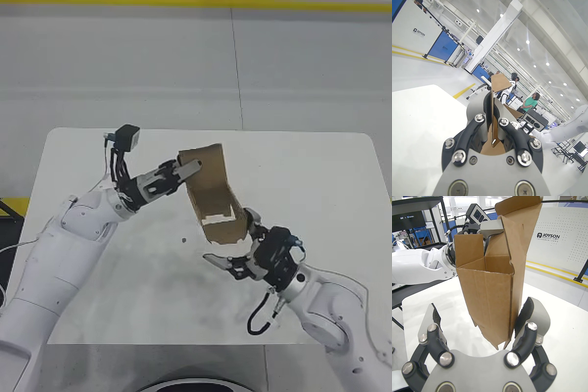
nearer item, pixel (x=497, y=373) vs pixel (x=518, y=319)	Pixel (x=497, y=373).
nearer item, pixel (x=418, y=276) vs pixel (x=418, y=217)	Pixel (x=418, y=276).
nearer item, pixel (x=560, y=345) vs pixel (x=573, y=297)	Pixel (x=560, y=345).
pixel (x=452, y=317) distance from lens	34.3cm.
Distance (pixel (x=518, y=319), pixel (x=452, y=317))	30.7cm.
